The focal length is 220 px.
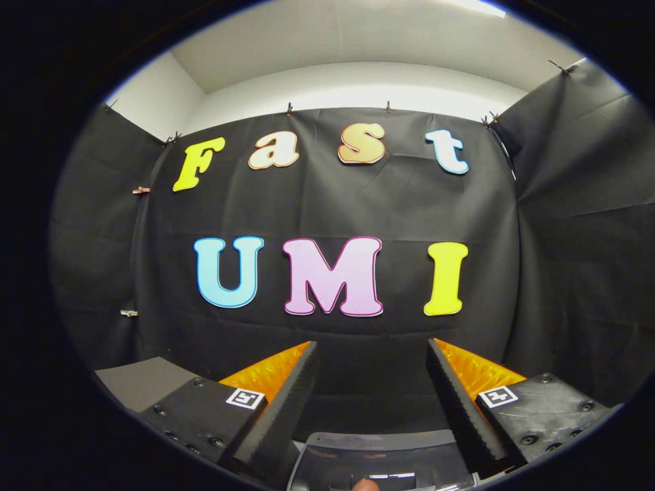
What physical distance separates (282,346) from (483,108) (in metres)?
1.519

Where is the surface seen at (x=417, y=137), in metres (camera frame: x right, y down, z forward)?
(0.310, -0.474, 0.699)

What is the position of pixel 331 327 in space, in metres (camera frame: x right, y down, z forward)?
(0.005, 0.276, 0.621)

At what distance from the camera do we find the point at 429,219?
642 millimetres

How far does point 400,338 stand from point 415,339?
5.1cm

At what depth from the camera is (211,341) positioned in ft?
2.127

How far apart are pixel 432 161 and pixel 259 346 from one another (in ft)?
3.030

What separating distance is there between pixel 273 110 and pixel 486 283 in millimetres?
1152

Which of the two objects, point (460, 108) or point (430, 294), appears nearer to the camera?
point (430, 294)

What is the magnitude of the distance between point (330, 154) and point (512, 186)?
2.340ft

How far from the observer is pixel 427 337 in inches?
23.14

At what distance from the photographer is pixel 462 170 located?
66.3cm

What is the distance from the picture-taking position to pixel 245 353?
633 mm

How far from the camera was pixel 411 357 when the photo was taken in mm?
583

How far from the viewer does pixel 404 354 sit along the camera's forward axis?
0.587m

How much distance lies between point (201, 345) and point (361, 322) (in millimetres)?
601

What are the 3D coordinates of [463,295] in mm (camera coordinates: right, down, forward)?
(424, 183, 595)

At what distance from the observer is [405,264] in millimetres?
626

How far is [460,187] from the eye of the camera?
0.653 meters
